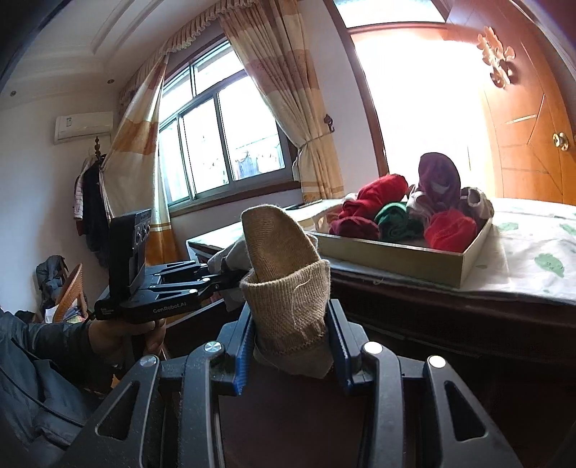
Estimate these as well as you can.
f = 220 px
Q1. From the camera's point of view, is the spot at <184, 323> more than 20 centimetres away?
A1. Yes

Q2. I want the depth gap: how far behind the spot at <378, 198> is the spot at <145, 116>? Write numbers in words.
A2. One hundred ten centimetres

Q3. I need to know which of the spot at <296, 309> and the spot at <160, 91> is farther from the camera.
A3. The spot at <160, 91>

